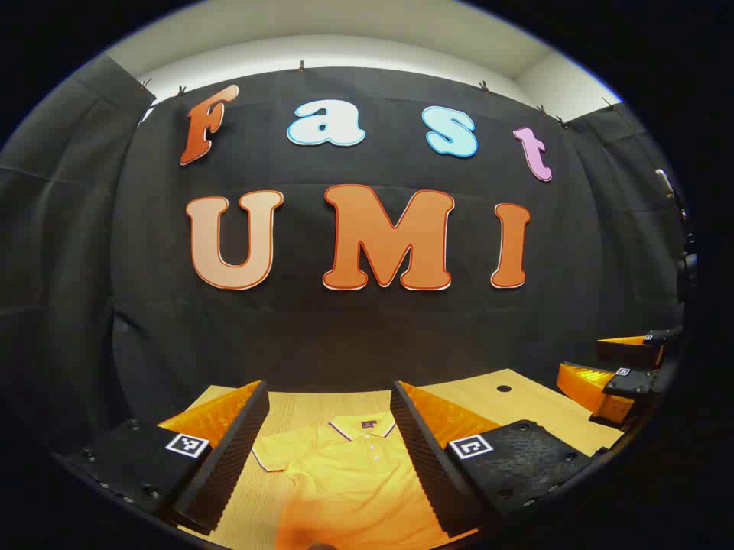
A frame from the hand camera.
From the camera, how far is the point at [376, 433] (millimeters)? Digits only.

481

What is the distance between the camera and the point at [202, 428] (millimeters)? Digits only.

70

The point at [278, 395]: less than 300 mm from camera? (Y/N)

N

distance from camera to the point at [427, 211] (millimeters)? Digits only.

681

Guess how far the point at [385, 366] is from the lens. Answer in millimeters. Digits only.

707

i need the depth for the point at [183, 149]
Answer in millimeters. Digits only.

577

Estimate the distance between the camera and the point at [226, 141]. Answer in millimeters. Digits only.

598

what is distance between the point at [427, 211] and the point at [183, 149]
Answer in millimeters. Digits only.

877

